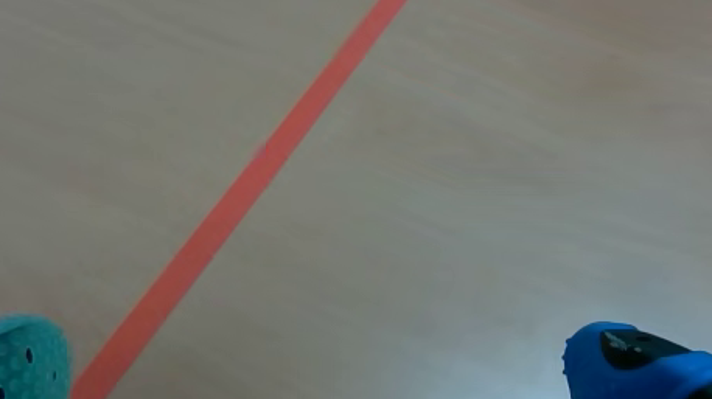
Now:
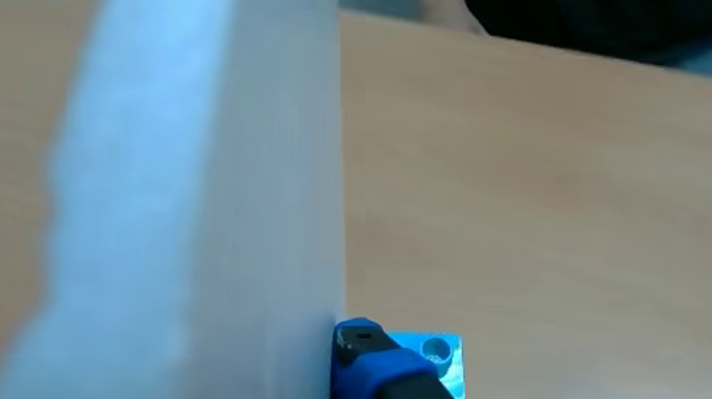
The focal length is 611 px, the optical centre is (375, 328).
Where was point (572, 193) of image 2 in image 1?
[670, 119]
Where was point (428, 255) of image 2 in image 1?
[533, 167]
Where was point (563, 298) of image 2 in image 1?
[654, 219]
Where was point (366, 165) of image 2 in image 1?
[476, 74]
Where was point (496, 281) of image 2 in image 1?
[594, 197]
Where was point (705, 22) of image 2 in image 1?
out of view
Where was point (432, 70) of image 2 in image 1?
out of view
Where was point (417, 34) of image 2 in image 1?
out of view
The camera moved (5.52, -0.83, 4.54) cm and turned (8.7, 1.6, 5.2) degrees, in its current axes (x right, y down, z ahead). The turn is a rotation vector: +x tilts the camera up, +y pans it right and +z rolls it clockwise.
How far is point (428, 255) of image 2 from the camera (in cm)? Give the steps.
Same point in image 1: (533, 167)
Lens distortion: small
Without the rotation = (533, 167) rotated by (-8.7, -1.6, -5.2) degrees = (500, 251)
Parallax in x = 500 - 428 = 72 px
Pixels from centre = 500 - 375 = 125 px
Depth = (focal length * move right - pixels from centre * move ahead) / parallax = (611 * 5.52 - 125 * 4.54) / 72 = (3372.72 - 567.5) / 72 = 2805.22 / 72 = 39.0 cm
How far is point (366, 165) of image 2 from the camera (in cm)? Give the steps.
Same point in image 1: (476, 74)
Lens distortion: small
Without the rotation = (476, 74) rotated by (-8.7, -1.6, -5.2) degrees = (436, 171)
Parallax in x = 436 - 366 = 70 px
Pixels from centre = 436 - 375 = 61 px
Depth = (focal length * move right - pixels from centre * move ahead) / parallax = (611 * 5.52 - 61 * 4.54) / 70 = (3372.72 - 276.94) / 70 = 3095.78 / 70 = 44.2 cm
